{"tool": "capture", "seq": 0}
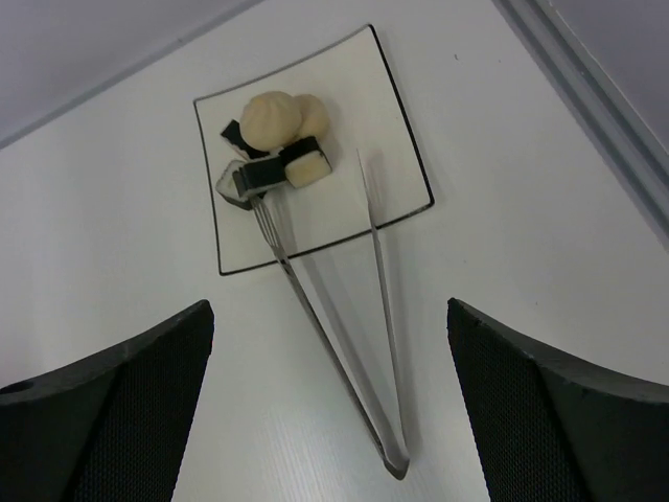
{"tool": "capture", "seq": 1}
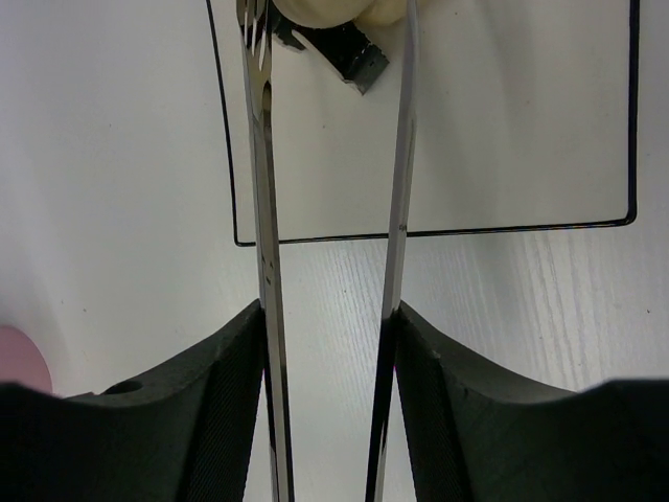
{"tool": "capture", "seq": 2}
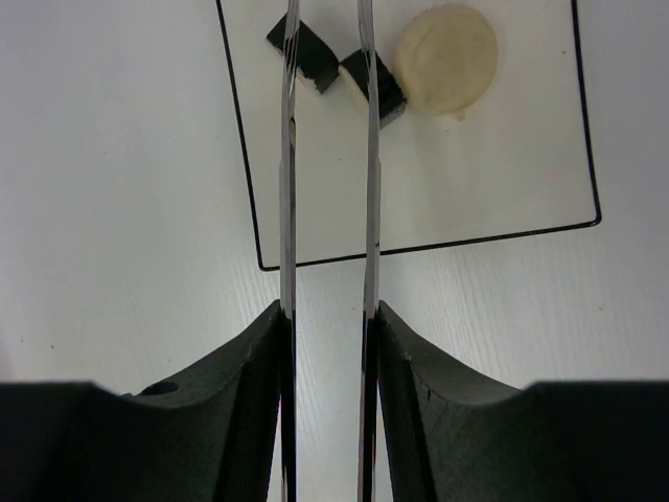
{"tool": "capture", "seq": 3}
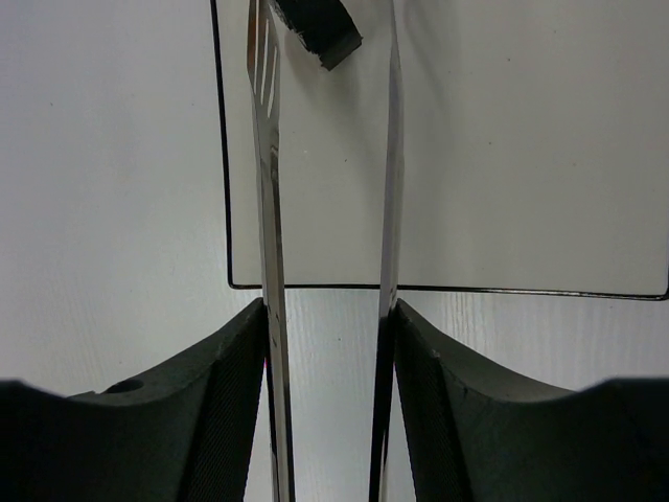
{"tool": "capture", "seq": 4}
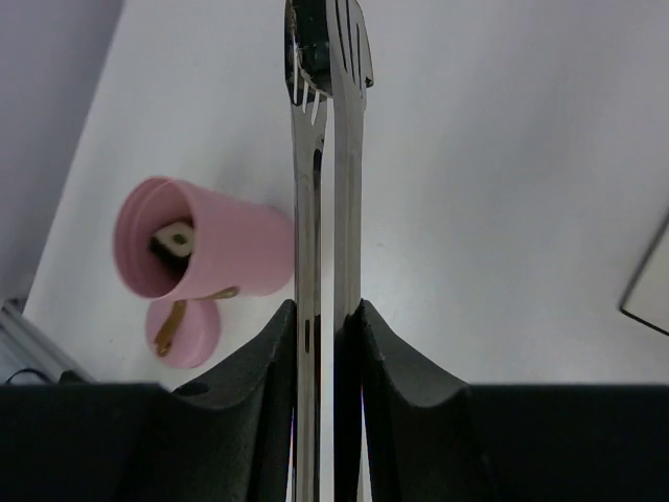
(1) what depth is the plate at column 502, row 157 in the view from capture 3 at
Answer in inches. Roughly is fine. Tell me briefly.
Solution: Maybe 8 in.
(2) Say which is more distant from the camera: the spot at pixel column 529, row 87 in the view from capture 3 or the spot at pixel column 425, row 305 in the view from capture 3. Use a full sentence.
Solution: The more distant is the spot at pixel column 425, row 305 in the view from capture 3.
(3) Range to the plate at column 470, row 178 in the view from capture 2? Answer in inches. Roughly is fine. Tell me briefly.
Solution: Maybe 10 in.
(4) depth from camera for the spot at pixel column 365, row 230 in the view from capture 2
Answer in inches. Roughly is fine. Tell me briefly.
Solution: I'd estimate 11 in.
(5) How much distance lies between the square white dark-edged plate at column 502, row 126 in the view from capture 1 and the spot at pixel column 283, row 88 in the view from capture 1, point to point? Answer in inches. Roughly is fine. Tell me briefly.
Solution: Roughly 5 in.
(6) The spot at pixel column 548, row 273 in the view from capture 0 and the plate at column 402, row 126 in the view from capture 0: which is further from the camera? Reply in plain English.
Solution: Farther: the plate at column 402, row 126 in the view from capture 0
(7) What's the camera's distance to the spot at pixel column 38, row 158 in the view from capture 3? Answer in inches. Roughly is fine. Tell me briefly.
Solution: 10 in from the camera.
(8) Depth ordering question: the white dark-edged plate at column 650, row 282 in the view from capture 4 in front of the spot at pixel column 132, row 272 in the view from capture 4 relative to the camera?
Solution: yes
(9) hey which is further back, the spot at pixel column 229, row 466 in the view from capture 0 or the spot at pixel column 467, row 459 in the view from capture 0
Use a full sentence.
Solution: The more distant is the spot at pixel column 229, row 466 in the view from capture 0.
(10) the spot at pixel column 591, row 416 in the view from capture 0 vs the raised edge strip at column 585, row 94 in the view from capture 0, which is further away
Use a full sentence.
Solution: The raised edge strip at column 585, row 94 in the view from capture 0 lies farther out.
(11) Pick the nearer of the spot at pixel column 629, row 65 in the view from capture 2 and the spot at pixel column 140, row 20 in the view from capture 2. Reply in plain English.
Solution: Closer: the spot at pixel column 629, row 65 in the view from capture 2
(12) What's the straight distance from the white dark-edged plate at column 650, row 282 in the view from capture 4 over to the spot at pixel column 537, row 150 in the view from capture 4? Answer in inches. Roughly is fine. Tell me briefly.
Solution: It's about 5 in.
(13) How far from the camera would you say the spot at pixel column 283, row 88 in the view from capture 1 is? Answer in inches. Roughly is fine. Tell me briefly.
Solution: 10 in, roughly.
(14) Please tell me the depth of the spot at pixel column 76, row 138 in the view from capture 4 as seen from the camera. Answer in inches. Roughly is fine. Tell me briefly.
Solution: Roughly 28 in from the viewpoint.
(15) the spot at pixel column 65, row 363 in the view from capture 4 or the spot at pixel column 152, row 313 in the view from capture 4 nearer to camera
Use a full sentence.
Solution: The spot at pixel column 152, row 313 in the view from capture 4 sits closer.
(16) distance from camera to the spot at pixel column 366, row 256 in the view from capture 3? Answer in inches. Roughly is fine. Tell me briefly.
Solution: Its depth is about 9 in.
